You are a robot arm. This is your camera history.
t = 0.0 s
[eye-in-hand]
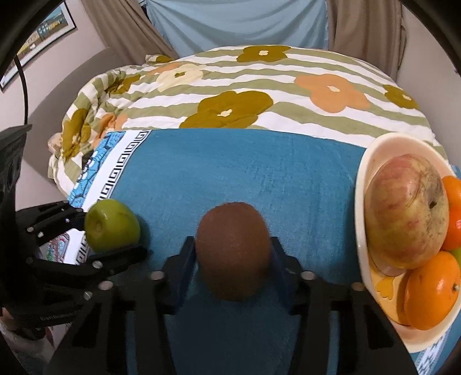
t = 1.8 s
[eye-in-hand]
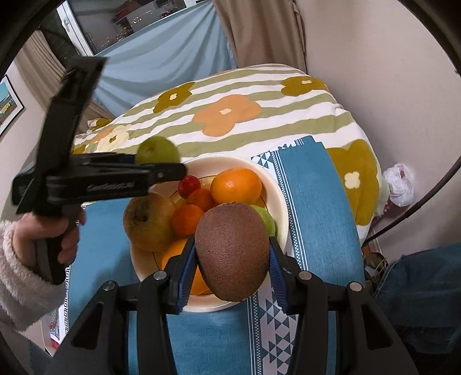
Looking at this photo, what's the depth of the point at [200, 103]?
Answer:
about 30.4 inches
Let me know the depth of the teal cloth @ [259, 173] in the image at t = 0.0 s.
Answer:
about 6.3 inches
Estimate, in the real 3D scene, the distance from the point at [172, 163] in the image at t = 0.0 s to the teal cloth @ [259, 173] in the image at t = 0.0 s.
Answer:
about 3.8 inches
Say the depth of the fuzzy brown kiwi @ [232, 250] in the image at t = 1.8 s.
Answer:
about 3.8 inches
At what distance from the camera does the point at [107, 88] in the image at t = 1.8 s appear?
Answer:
about 40.6 inches
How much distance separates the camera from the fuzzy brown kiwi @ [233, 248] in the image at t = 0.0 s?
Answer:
about 3.8 inches
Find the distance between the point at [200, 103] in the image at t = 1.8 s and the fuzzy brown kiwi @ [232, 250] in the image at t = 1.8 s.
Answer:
about 33.5 inches
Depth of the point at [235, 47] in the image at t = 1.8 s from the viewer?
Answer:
about 36.0 inches
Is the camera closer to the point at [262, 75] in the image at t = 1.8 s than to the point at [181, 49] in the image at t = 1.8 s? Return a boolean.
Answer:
true
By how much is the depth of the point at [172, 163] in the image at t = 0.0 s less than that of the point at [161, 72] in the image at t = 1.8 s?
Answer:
34.9 inches
